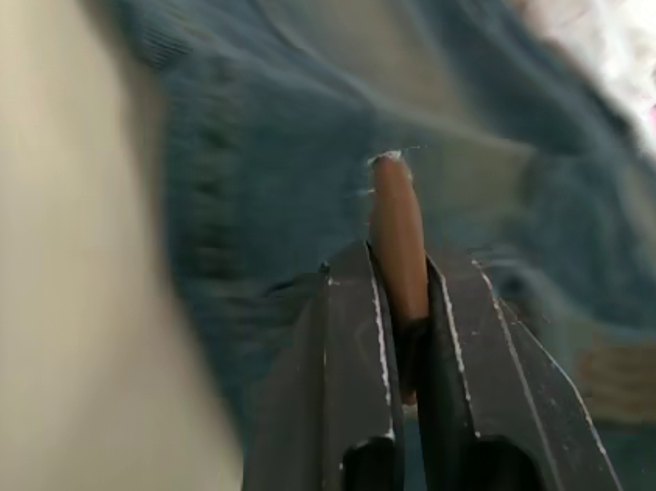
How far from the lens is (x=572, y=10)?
497 mm

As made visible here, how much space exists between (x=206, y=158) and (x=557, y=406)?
0.11 meters

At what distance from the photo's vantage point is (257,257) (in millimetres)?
148

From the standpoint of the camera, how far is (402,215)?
8.2 centimetres

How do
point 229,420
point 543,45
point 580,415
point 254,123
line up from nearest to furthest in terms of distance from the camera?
point 580,415
point 229,420
point 254,123
point 543,45

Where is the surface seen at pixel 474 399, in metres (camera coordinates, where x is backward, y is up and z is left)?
(-0.063, -0.016, -0.015)

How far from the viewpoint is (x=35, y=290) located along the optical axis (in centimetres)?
11.3

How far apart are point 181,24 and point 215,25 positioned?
0.02 meters

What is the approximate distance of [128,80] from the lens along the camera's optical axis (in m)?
0.16

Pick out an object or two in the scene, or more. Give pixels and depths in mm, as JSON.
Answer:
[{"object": "belt", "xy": [393, 240], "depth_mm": 81}]

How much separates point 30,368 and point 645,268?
13.24 inches

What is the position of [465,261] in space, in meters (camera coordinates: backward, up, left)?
(-0.083, -0.002, -0.019)

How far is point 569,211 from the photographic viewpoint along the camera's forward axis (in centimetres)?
30.0

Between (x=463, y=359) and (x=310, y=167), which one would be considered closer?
(x=463, y=359)

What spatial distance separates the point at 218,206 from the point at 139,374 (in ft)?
0.15

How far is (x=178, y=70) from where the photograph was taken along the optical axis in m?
0.16

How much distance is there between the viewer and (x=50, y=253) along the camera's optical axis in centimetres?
11.9

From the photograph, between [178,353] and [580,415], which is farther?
[178,353]
